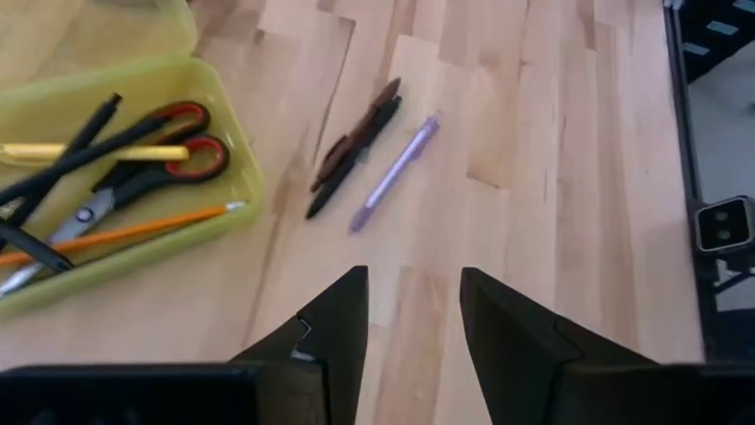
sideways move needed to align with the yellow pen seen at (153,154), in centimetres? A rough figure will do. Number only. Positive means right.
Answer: -18
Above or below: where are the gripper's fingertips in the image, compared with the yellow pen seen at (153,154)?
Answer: Below.
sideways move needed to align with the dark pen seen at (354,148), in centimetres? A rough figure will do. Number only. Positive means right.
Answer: -3
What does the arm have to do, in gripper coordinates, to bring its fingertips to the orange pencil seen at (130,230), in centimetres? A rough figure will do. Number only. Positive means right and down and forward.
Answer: (-19, 5, 16)
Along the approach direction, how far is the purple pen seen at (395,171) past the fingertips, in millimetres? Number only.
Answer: 231
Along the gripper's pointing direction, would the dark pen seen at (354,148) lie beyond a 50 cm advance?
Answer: No.
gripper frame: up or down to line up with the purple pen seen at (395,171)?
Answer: down
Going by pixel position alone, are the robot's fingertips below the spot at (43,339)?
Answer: No.
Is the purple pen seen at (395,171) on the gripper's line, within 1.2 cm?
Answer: No.
